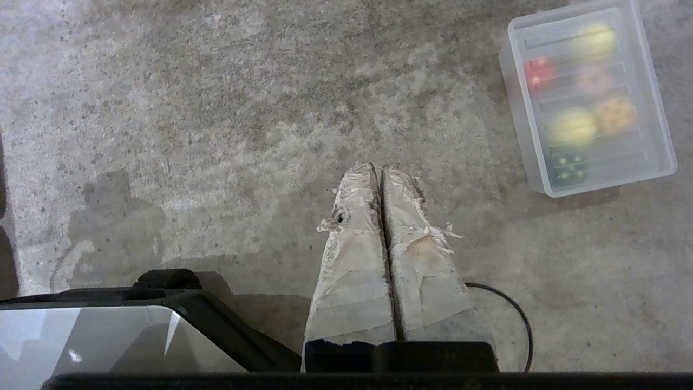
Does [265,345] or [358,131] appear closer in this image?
[265,345]

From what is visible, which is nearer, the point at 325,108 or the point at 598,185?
the point at 598,185

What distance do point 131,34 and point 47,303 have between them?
19.71 inches

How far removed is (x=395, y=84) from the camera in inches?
23.58

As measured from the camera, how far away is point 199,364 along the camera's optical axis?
0.36 meters

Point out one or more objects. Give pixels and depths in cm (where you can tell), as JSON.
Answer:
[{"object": "yellow-orange die", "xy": [614, 114], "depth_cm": 51.6}, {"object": "clear box", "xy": [524, 124]}, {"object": "dark green die", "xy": [568, 166], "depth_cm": 52.0}, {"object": "red die", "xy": [538, 71], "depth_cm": 52.7}, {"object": "pale die", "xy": [594, 80], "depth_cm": 52.1}, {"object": "black cable", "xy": [521, 313]}]

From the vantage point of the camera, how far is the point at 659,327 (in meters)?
0.56

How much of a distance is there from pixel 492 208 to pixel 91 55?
2.541ft

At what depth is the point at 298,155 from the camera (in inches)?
23.91

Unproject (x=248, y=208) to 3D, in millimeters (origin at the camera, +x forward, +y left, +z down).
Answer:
(611, 174, 20)

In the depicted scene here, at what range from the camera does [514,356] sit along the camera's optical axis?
571 mm

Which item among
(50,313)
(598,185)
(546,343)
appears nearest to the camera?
(50,313)

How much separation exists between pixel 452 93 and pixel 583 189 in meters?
0.25

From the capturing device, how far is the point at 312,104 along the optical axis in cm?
60.9

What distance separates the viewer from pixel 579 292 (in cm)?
56.5

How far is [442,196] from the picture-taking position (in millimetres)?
585

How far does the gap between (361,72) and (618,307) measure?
0.57 meters

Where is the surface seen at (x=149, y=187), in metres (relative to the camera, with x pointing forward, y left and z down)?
(0.627, 0.357, -0.018)
